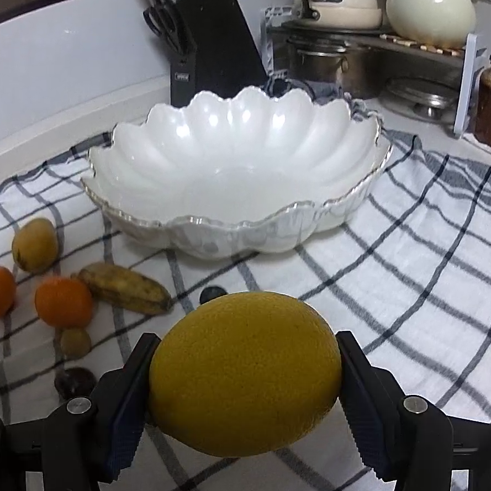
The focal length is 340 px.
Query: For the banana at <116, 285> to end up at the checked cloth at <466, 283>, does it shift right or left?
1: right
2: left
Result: 1
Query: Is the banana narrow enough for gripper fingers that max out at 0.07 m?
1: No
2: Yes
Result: 2
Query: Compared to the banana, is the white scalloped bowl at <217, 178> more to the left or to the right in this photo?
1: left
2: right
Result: 2
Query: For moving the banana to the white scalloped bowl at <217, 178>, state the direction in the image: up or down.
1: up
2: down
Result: 1
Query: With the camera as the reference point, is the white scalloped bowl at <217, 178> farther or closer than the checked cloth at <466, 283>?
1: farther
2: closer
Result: 1
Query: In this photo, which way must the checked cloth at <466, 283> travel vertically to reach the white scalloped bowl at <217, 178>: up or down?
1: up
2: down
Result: 1
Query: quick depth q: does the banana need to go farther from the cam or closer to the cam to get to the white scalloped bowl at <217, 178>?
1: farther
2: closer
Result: 1
